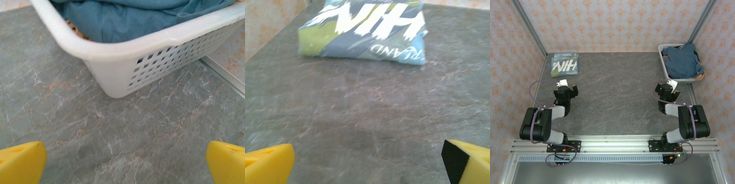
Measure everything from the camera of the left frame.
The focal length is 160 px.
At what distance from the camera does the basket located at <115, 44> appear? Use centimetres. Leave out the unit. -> 9.5
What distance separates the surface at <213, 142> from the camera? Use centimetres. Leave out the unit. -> 8.7
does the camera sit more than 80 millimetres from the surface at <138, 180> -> Yep.
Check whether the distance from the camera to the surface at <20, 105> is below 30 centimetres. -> Yep.
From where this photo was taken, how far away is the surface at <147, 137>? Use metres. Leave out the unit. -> 0.171
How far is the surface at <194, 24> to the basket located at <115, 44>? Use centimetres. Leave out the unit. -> 6.1
